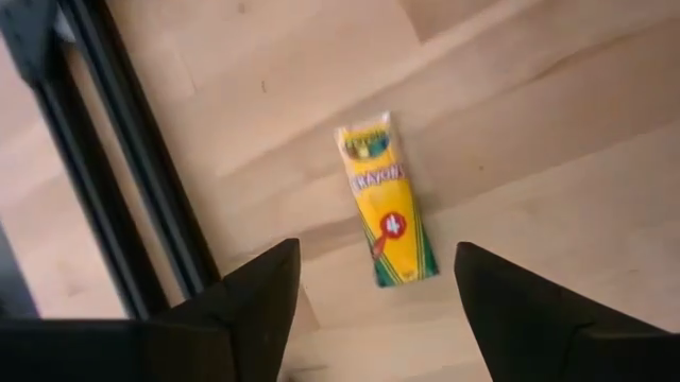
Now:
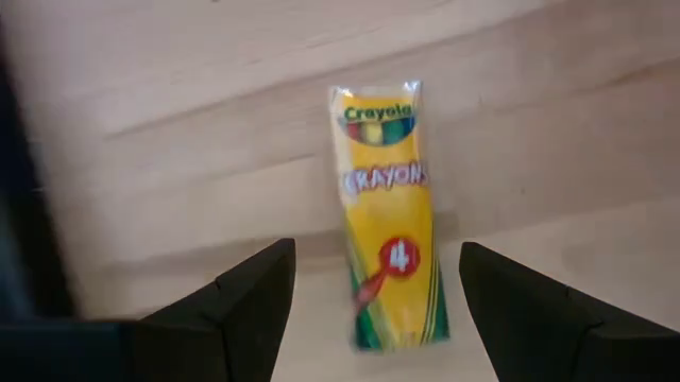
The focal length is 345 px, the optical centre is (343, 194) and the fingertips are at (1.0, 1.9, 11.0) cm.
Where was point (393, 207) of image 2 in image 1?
[383, 195]
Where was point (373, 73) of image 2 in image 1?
[367, 110]
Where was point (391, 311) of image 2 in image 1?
[394, 260]
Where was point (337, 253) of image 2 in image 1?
[360, 229]
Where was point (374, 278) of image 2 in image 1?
[378, 241]
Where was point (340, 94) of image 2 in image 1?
[341, 133]
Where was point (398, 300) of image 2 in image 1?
[397, 252]
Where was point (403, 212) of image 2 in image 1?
[390, 197]
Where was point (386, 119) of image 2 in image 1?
[369, 143]
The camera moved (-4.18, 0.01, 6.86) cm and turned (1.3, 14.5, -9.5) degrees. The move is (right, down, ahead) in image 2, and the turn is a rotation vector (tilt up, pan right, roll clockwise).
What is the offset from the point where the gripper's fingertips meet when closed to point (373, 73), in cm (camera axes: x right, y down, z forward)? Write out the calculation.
Same point in image 1: (367, 110)
Lens distortion: small
Without the rotation = (367, 110) rotated by (-1.3, -14.5, 9.5) degrees = (293, 115)
Shift in x = 293 − 373 = -80 px
Pixels from centre = 293 − 343 = -50 px
Depth = (focal length × move right − pixels from centre × move ahead) ÷ shift = (345 × (-4.18) − (-50) × 6.86) ÷ (-80) = (-1442.1 − (-343)) ÷ (-80) = -1099.1 ÷ (-80) = 13.7 cm
Right of the camera = (x − centre x) × depth ÷ focal length = (373 − 343) × 13.7 ÷ 345 = 1.2 cm
Down from the camera = (y − centre y) × depth ÷ focal length = (73 − 194) × 13.7 ÷ 345 = -4.8 cm
From the fingertips = (right, down, depth) − fingertips = (1.2, -4.8, 13.7) − (1.0, 1.9, 11.0) = (0.2, -6.7, 2.7) cm
Between the fingers? no
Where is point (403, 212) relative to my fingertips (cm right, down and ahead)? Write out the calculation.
Same point in image 1: (390, 197)
Lens distortion: small
Without the rotation = (390, 197) rotated by (-1.3, -14.5, 9.5) degrees = (301, 205)
Shift in x = 301 − 403 = -102 px
Pixels from centre = 301 − 343 = -42 px
Depth = (focal length × move right − pixels from centre × move ahead) ÷ shift = (345 × (-4.18) − (-42) × 6.86) ÷ (-102) = (-1442.1 − (-288.12)) ÷ (-102) = -1153.98 ÷ (-102) = 11.3 cm
Right of the camera = (x − centre x) × depth ÷ focal length = (403 − 343) × 11.3 ÷ 345 = 2.0 cm
Down from the camera = (y − centre y) × depth ÷ focal length = (212 − 194) × 11.3 ÷ 345 = 0.6 cm
From the fingertips = (right, down, depth) − fingertips = (2.0, 0.6, 11.3) − (1.0, 1.9, 11.0) = (1.0, -1.3, 0.3) cm
Between the fingers? maybe
